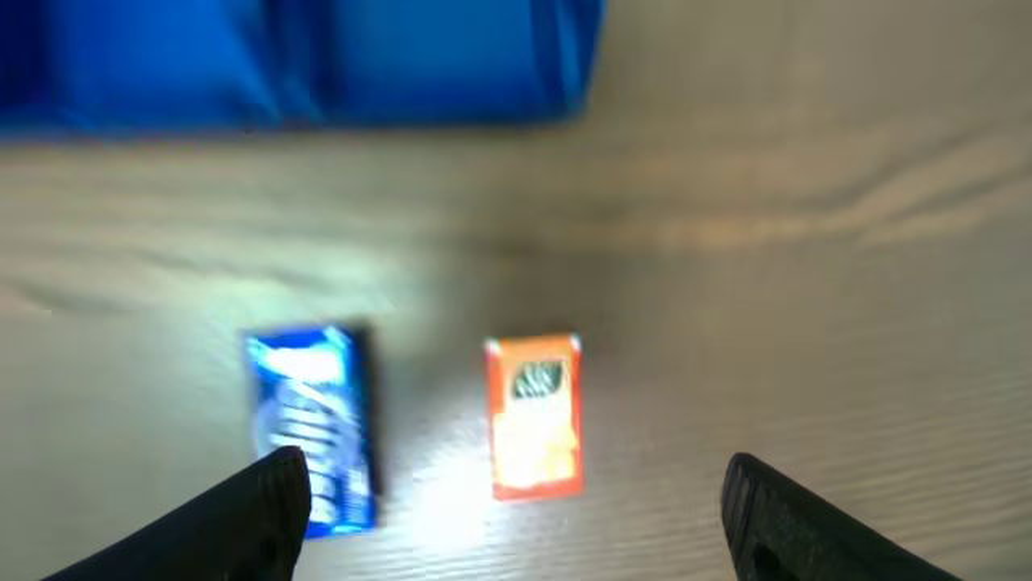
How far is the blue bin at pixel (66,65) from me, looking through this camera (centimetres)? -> 19.3
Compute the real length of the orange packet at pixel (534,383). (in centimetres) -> 6.5
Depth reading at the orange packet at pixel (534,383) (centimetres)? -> 20.8
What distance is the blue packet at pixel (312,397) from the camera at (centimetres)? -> 19.3
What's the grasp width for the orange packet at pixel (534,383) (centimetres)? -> 3.6
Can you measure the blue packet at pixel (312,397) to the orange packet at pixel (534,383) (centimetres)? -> 8.5
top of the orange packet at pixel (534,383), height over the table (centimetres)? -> 2.3
